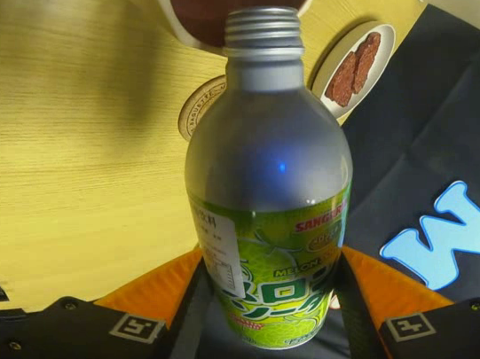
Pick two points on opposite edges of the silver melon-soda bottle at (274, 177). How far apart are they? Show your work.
Real span ~ 5.6 cm
Endpoints: (186, 166), (348, 187)
Apparent span = sqrt((348 - 186)**2 + (187 - 166)**2) = 163 px
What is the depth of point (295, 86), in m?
0.10
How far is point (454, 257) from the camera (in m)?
0.63
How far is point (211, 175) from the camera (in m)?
0.09
